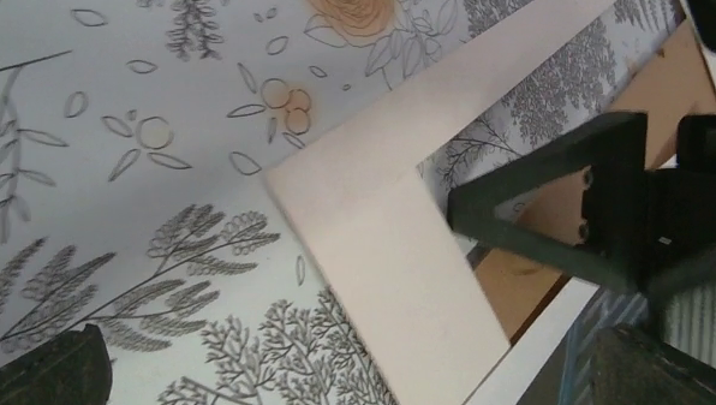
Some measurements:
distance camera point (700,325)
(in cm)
9.1 centimetres
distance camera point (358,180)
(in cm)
15.7 centimetres
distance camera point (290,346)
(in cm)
13.5 centimetres
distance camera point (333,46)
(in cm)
15.7 centimetres
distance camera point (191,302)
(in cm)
12.0 centimetres
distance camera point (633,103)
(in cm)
29.0 centimetres
